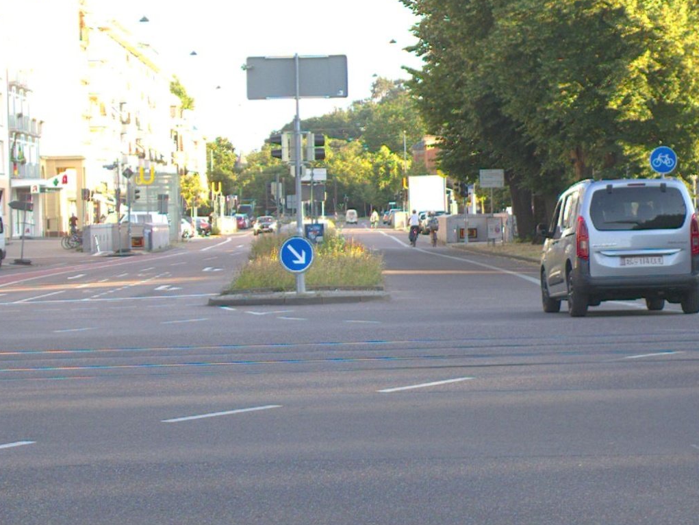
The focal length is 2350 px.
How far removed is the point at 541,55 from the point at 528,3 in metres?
1.67

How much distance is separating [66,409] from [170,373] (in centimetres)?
431

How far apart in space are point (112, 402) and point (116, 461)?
4.15m

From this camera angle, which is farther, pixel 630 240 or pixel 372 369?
pixel 630 240

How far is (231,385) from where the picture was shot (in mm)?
20644

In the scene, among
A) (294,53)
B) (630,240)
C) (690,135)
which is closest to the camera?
(630,240)

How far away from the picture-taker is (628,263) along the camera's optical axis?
30.8 metres

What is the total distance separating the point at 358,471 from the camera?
1441 centimetres

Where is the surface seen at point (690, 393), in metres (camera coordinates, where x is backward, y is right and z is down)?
(-19.24, 2.80, 1.07)

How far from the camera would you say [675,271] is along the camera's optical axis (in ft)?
101

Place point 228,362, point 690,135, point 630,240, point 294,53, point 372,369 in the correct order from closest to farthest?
point 372,369 < point 228,362 < point 630,240 < point 294,53 < point 690,135

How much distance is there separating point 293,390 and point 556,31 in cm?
4061

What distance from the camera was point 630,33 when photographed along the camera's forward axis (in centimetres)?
5969

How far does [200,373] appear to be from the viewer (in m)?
22.7

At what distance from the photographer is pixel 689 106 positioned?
194 feet

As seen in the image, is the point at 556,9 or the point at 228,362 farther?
the point at 556,9

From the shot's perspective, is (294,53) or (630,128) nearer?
(294,53)

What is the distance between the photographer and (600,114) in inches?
2414

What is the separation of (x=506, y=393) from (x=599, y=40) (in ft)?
134

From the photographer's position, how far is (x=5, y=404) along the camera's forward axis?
19.1m

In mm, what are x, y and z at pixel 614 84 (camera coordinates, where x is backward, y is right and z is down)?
(-61630, 6966, -4638)

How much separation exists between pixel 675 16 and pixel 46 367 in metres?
35.3

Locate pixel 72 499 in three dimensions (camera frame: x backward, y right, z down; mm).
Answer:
(-13089, -1544, 1312)
